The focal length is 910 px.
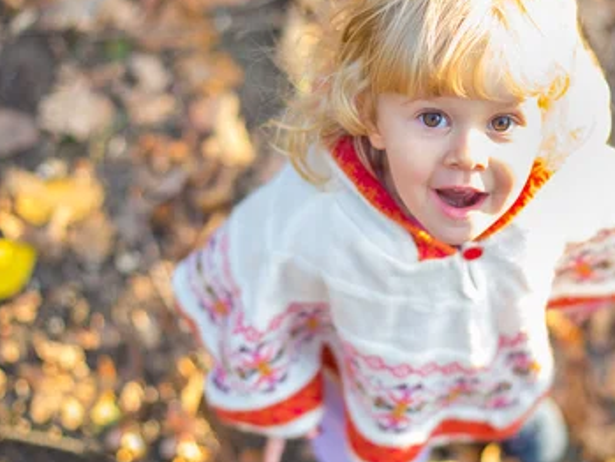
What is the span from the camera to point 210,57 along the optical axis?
104 inches

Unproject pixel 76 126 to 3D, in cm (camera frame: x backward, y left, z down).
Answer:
(-258, 64, -29)

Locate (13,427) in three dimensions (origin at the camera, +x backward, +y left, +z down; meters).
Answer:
(-2.30, 0.73, 0.49)

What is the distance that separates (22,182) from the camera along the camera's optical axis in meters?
2.52

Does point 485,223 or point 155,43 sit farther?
point 155,43

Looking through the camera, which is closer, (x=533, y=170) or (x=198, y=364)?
(x=533, y=170)

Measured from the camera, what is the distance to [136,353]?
2356 mm

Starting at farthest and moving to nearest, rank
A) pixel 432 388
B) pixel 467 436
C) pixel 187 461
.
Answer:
pixel 187 461 > pixel 467 436 > pixel 432 388

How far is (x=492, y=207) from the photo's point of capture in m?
1.21

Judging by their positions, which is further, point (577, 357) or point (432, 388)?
point (577, 357)

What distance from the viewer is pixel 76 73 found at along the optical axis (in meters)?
2.63

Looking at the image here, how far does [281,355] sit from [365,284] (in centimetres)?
30

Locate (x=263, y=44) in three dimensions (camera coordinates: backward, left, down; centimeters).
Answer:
(-265, 13, -54)

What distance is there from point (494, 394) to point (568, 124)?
0.66m

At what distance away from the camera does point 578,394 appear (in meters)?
2.28

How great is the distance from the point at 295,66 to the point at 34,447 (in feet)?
3.71

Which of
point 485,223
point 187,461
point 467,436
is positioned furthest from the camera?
point 187,461

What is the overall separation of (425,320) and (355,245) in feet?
0.61

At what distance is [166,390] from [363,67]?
136cm

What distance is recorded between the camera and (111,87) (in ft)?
8.59

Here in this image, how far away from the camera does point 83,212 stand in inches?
98.1

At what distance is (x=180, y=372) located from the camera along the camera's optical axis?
2.33 metres

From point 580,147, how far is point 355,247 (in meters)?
0.37
